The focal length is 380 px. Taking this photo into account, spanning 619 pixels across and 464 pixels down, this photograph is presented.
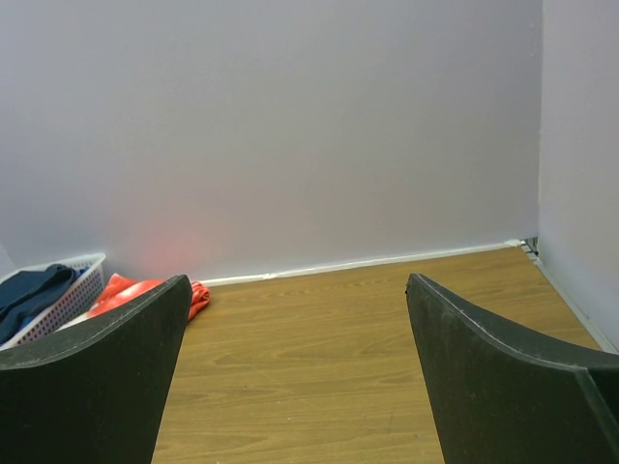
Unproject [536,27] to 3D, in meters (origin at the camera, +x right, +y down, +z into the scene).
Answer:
(0.355, -0.327, 0.593)

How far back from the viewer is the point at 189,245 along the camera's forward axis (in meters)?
0.848

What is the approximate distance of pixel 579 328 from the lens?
51.5 centimetres

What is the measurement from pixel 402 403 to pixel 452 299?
1.358 ft

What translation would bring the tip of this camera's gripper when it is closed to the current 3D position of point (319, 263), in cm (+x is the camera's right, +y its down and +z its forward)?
(2.3, 4.4, 68.2)

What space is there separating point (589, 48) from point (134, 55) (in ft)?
2.329

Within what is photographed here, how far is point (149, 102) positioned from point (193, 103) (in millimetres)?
88

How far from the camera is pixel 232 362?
0.610 metres

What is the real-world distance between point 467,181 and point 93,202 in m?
0.783

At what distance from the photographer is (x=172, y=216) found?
81.9 cm

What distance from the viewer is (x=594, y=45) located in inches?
18.89

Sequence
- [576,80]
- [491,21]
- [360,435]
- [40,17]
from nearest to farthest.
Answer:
[360,435]
[576,80]
[491,21]
[40,17]

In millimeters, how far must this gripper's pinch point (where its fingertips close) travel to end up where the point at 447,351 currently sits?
63

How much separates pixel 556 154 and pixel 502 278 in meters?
0.224

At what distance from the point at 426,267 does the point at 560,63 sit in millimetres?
393

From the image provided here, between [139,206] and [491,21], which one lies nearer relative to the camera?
[491,21]

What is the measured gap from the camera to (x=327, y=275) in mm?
779

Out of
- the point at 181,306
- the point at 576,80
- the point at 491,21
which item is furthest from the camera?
the point at 491,21

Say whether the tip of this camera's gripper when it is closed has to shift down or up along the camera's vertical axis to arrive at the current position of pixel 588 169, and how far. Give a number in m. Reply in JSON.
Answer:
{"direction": "up", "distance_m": 0.111}

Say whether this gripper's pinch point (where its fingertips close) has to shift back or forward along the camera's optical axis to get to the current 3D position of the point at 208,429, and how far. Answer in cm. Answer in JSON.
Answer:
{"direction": "forward", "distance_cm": 35.3}

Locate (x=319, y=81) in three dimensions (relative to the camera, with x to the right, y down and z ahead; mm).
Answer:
(13, -267, 663)

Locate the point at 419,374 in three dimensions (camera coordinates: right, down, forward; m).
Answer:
(0.143, 0.188, 0.505)

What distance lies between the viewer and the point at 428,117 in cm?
67.1

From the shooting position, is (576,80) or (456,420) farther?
(576,80)

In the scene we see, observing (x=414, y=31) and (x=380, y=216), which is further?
(x=380, y=216)

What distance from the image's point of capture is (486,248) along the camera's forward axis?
29.45 inches

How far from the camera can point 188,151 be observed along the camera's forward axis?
0.748 m
